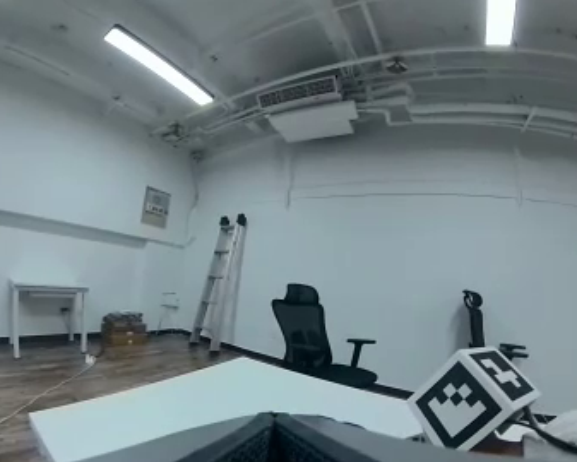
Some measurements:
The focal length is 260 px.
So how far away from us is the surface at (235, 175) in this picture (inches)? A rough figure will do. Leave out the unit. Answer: 146
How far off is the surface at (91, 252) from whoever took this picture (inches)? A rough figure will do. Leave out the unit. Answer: 104
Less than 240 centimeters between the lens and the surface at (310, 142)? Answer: No
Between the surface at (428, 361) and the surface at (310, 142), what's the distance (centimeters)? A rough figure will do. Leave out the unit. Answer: 279
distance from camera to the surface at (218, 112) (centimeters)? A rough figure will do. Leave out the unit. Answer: 328
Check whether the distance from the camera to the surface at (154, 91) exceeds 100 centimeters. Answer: Yes
